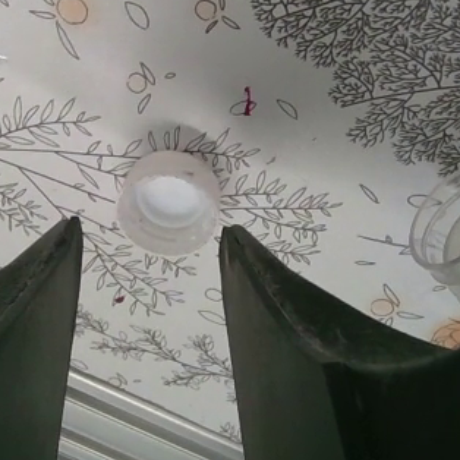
[INFO] the small white cap at 170,199 aperture needed (mm): 29
